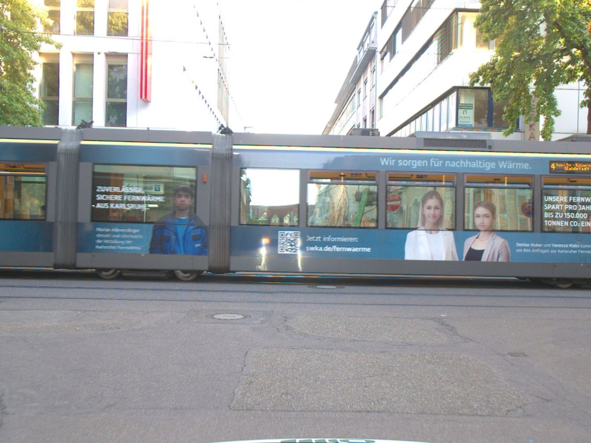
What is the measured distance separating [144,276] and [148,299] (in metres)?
2.53

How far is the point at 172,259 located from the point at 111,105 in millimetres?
13200

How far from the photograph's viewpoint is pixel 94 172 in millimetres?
13359

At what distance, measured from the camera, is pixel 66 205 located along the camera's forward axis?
13326 millimetres

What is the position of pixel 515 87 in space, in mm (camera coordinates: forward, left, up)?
(19436, -7170, 4166)

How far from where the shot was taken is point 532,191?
1360cm

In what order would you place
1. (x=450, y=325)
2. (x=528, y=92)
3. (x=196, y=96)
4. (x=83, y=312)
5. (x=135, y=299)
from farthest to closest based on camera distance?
1. (x=196, y=96)
2. (x=528, y=92)
3. (x=135, y=299)
4. (x=83, y=312)
5. (x=450, y=325)

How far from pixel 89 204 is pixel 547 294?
10.3 metres

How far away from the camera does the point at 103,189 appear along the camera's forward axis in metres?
13.3

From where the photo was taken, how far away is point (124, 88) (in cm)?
2447

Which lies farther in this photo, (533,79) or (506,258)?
(533,79)

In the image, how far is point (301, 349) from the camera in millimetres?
6944

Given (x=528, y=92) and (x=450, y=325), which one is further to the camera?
(x=528, y=92)

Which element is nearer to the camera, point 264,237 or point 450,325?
point 450,325

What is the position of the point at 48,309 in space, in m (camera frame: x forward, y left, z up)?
(9.60, 3.96, -1.35)

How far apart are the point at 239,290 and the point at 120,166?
3.78m

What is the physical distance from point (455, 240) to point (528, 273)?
1.82 meters

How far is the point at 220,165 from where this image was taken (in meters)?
13.5

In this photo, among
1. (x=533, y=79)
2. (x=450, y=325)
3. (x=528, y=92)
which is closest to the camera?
(x=450, y=325)

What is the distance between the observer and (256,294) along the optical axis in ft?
39.6

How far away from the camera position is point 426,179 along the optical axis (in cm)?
1581

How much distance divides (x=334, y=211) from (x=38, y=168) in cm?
675

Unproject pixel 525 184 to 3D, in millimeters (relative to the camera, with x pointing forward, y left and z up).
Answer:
(16125, -6233, 966)
